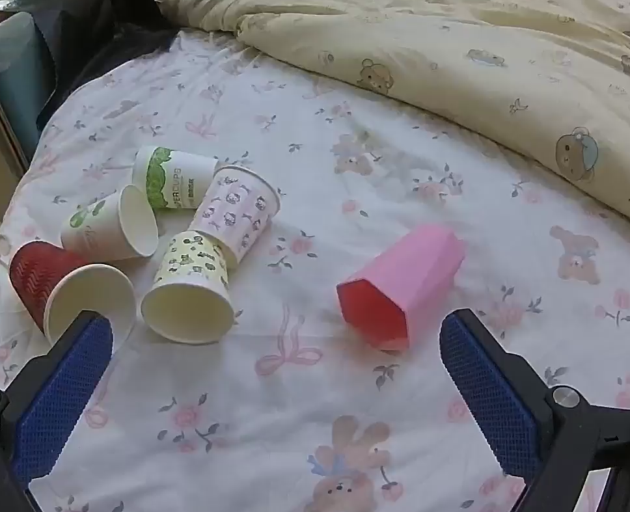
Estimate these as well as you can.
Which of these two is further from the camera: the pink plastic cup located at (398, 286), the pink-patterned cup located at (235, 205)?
The pink-patterned cup
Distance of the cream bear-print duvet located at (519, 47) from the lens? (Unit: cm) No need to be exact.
46 cm
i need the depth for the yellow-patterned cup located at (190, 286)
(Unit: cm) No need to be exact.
27 cm
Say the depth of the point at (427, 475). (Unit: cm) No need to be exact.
22 cm
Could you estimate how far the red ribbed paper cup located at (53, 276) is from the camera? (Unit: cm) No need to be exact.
25 cm
